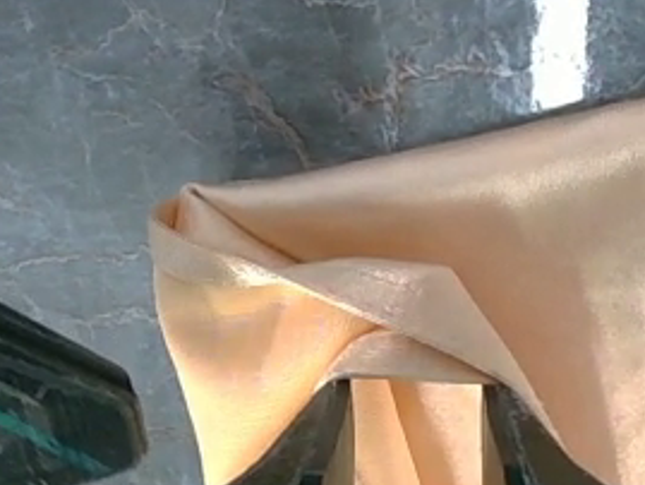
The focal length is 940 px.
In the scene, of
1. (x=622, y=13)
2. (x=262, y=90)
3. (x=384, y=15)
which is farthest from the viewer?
(x=262, y=90)

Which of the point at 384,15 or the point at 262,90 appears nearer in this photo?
the point at 384,15

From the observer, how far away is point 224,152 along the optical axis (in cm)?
19.9

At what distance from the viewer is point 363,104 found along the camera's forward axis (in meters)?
0.176

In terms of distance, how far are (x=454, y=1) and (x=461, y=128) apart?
2.2 centimetres

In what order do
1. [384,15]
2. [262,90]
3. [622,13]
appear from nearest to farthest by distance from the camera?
[622,13] → [384,15] → [262,90]

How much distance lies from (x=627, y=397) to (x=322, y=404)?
5.7cm

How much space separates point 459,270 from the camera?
0.549 feet

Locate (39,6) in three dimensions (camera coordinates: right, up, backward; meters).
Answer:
(-0.061, 0.052, -0.216)

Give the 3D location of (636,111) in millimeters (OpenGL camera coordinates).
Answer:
(50, 21, -145)

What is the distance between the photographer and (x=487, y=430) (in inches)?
5.21

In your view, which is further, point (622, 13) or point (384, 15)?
point (384, 15)

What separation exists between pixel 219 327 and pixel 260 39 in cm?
5.7

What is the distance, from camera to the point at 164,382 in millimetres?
234

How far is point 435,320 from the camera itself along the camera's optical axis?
0.527 ft

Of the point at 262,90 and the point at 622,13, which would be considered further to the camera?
the point at 262,90

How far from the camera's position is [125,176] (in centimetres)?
21.8

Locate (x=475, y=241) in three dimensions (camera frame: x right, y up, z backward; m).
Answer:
(0.027, 0.000, -0.164)

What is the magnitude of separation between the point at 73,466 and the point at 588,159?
3.74 inches

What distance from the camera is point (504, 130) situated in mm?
160

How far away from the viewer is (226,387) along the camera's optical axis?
19.4 centimetres

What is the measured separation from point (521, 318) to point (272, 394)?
5.5cm
